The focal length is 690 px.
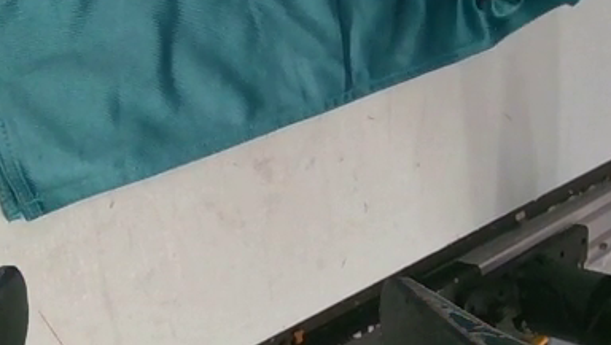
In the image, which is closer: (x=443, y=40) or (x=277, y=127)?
(x=277, y=127)

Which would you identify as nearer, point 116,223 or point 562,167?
point 116,223

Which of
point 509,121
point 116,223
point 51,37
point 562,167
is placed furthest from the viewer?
point 562,167

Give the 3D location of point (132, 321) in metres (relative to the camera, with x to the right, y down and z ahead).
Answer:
(-0.089, 0.077, 0.341)

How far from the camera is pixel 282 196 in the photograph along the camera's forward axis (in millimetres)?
406

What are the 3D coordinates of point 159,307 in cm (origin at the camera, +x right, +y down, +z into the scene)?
(-7.7, 7.2, 35.2)

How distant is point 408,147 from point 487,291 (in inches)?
6.16

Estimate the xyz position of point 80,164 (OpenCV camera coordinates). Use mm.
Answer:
(-105, -4, 308)

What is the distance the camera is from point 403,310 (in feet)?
0.438

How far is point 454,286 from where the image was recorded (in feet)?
1.780

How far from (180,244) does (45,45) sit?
0.125 m

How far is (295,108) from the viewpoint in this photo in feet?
1.317

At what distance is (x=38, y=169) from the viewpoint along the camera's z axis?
0.965ft

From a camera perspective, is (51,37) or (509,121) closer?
(51,37)

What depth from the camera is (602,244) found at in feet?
2.385

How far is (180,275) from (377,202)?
0.163 meters

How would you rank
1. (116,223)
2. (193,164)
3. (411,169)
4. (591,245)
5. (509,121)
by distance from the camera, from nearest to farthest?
(116,223)
(193,164)
(411,169)
(509,121)
(591,245)

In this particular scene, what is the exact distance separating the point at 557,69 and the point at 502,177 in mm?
112

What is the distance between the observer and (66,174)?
0.303 metres

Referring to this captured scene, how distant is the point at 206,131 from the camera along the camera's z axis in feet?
1.173

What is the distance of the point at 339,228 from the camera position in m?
0.446

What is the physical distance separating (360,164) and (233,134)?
0.111m

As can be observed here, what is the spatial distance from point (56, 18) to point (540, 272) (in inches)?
17.72
